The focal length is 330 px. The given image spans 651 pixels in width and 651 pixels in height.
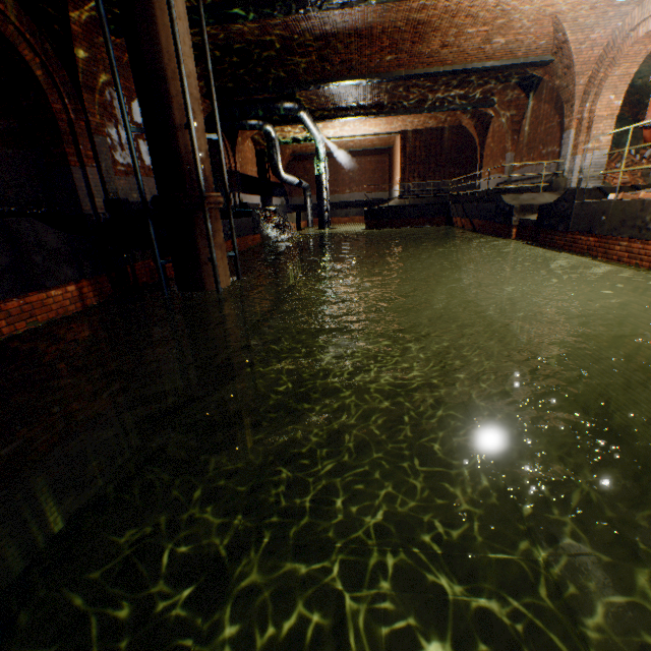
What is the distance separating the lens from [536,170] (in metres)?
13.8

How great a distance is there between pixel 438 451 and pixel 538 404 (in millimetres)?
2891

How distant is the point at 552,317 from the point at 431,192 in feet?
42.2

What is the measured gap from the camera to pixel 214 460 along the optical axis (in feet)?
23.6

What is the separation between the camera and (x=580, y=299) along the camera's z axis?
7723mm

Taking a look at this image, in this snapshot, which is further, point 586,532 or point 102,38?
point 102,38

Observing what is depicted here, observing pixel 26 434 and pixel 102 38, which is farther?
pixel 102 38

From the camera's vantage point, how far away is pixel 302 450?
7871 millimetres

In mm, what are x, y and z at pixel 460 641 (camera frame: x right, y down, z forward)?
(1794, 4203, 4332)

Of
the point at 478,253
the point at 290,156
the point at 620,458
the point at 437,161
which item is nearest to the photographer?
the point at 620,458

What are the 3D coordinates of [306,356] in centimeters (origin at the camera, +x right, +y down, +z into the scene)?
(-73, 120, 1263)

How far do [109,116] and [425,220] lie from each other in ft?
53.0

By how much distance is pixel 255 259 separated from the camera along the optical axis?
46.6ft

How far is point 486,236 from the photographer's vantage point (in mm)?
13570

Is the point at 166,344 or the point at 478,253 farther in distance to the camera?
the point at 478,253

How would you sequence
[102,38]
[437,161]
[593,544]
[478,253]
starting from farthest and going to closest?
[437,161], [478,253], [102,38], [593,544]

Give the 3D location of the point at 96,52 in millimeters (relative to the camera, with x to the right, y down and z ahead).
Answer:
(-5428, -6463, 7703)

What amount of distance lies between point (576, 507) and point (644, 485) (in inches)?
44.9

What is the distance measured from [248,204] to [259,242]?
464 cm

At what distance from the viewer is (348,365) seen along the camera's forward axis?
12.1m

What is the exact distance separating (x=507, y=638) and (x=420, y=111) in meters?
18.5

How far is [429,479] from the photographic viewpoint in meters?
6.91

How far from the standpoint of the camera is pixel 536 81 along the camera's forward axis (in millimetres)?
13594
